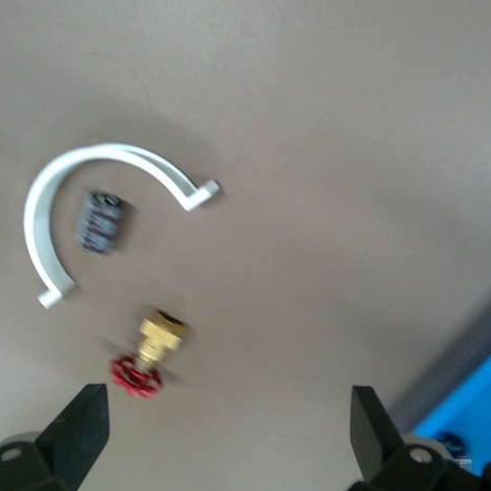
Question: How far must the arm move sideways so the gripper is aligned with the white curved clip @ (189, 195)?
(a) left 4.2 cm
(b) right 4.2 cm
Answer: a

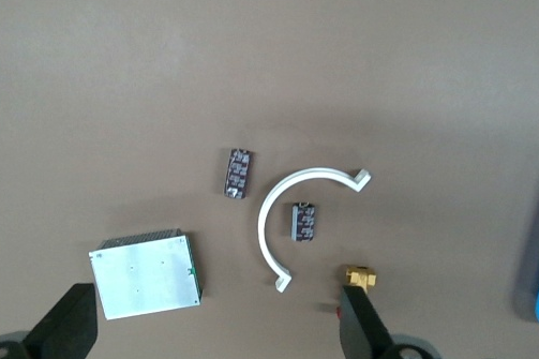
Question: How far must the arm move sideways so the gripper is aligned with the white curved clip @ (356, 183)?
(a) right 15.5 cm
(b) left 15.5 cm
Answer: a

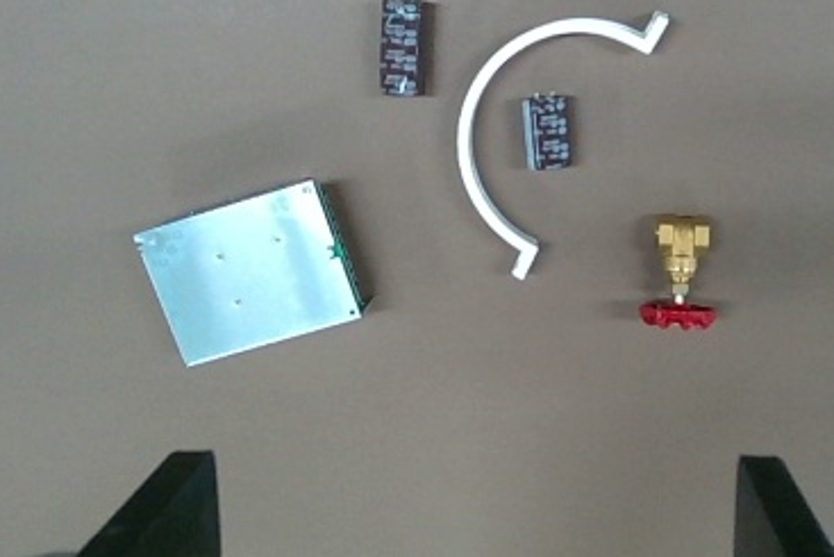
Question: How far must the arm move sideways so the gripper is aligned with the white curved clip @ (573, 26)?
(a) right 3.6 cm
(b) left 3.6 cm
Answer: a

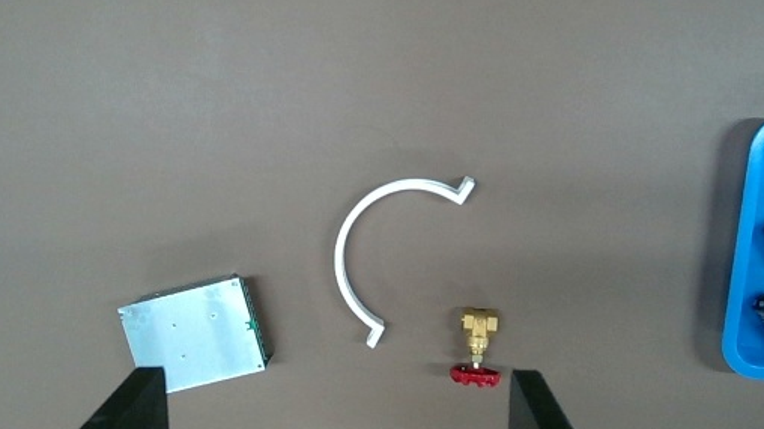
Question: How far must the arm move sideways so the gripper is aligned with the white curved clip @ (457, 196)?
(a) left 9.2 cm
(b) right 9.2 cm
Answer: b

